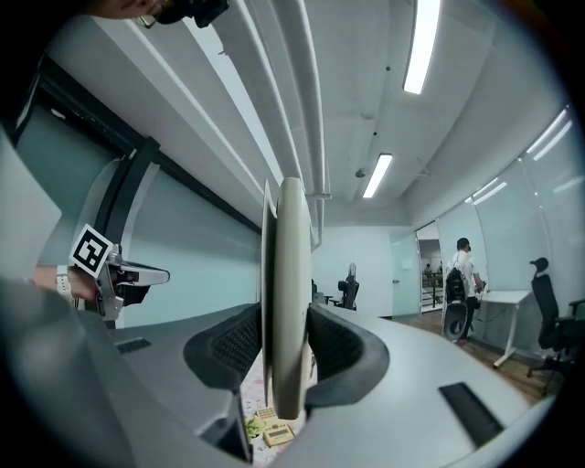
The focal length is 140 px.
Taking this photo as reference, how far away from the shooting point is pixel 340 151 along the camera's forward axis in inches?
81.81

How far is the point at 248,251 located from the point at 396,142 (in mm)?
2812

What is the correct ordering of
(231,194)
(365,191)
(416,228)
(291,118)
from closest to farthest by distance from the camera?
(231,194), (291,118), (365,191), (416,228)

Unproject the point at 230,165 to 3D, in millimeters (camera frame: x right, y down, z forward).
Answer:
(-350, -395, 710)

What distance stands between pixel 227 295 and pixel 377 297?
10.685ft

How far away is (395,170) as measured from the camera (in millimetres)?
2303

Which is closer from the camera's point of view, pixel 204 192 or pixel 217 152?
pixel 217 152

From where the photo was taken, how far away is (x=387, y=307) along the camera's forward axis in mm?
2688

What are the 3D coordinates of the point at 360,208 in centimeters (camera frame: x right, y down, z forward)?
(184.9, -68.9, 345.2)

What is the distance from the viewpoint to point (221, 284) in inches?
43.22

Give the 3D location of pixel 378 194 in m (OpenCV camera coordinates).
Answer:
(2.280, -1.055, 3.192)

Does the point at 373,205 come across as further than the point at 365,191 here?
Yes

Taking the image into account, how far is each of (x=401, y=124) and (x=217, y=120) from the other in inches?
94.30

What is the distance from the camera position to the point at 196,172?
2.325 feet

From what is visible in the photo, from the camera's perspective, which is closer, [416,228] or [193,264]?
[193,264]

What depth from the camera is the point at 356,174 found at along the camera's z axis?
2.152m

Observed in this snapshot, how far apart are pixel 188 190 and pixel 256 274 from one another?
1269 mm

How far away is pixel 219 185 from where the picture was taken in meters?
0.845

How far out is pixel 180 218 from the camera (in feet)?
2.430

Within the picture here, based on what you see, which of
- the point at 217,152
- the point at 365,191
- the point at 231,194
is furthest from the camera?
the point at 365,191

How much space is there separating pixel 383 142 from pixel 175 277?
9.970 feet

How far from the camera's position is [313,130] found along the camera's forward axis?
0.651 m

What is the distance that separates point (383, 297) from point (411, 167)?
2944mm
